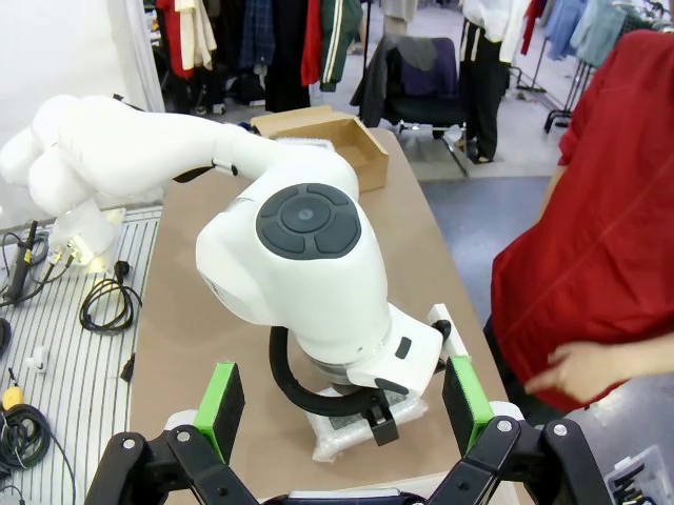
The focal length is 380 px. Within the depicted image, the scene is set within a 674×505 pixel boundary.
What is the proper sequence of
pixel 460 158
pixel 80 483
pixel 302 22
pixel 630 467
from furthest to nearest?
pixel 460 158 → pixel 302 22 → pixel 630 467 → pixel 80 483

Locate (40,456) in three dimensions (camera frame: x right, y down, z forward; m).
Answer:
(-0.610, 0.401, 0.537)

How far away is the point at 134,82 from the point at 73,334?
1418 mm

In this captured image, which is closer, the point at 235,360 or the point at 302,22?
the point at 235,360

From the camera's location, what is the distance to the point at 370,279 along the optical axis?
269 millimetres

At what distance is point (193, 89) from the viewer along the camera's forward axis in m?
2.618

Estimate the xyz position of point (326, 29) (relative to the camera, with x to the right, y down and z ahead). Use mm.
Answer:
(-48, -1074, 1558)

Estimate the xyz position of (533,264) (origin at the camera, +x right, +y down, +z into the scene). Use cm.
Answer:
(35.2, 0.6, 62.7)

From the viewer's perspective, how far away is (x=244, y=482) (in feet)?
1.525

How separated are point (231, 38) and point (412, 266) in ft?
5.004

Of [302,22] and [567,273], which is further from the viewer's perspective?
[302,22]

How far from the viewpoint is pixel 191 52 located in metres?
1.505

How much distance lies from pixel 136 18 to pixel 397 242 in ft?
5.630

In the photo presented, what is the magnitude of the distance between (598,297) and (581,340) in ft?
0.295

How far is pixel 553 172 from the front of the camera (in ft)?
8.254

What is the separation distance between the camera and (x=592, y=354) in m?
0.459

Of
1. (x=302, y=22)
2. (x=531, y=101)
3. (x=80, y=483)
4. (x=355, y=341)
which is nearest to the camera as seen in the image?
(x=355, y=341)

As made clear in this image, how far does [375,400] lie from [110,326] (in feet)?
2.186

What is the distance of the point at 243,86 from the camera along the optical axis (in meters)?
2.895

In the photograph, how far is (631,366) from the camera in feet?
1.357

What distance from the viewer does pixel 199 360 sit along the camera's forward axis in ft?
1.912

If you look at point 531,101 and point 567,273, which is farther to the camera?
point 531,101

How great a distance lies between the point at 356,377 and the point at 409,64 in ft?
7.596
